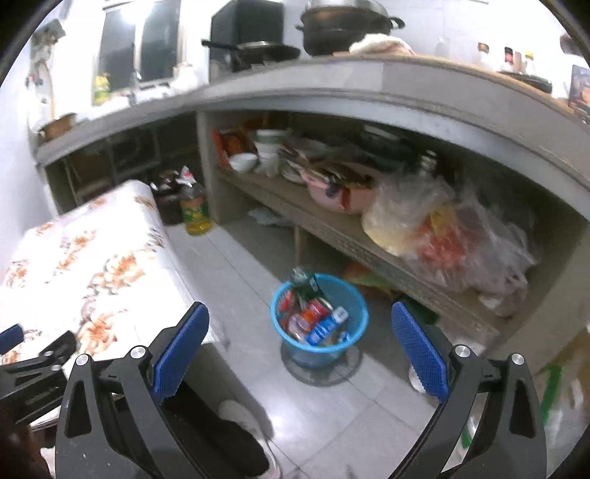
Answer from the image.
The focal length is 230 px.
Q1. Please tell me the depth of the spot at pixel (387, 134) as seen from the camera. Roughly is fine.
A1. Roughly 67 cm.

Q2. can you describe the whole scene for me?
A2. it's a kitchen with a long grey counter that has pots and pans on top and a cluttered shelf underneath. a table with a flowery cover is on the left, and a tub full of bottles or cans sits on the grey tiled floor. black gripper jaws with blue pads show at the bottom, and someone's foot in a white shoe is near the table.

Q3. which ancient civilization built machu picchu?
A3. the inca built it in the 15th century.

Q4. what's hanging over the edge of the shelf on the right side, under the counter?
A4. clear plastic bags with stuff inside

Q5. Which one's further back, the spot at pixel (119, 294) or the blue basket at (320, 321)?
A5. The blue basket at (320, 321).

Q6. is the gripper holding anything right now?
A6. no, nothing

